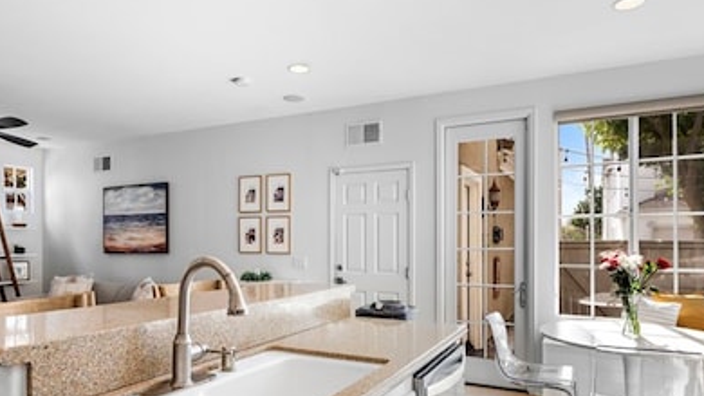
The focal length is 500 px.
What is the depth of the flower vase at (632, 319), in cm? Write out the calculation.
Opposite edges: (630, 294), (632, 338)
Real size ≈ 24.8 cm
Apparent size = √((632 - 630)² + (338 - 294)²) = 44 px
Distance from the camera = focal length · real size / apparent size = 500 · 24.8 / 44 = 281.8 cm
